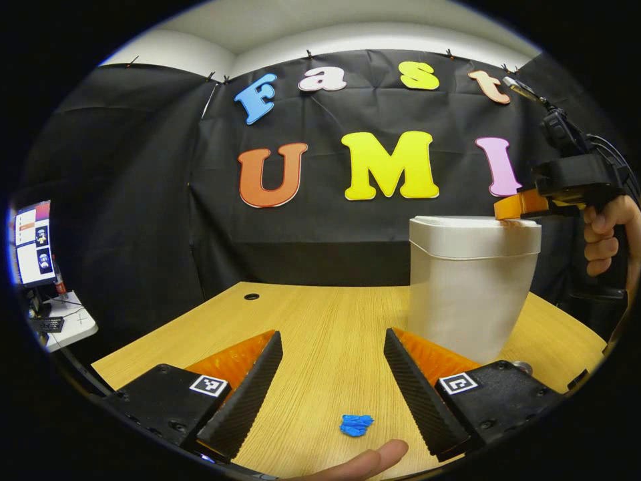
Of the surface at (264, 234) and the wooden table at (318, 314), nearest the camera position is the wooden table at (318, 314).
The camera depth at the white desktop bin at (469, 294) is 217 mm.
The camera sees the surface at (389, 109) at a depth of 670 mm.
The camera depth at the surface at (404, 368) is 93 mm.
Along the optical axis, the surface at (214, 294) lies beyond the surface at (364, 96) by 142 mm.
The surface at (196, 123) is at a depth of 760 mm.
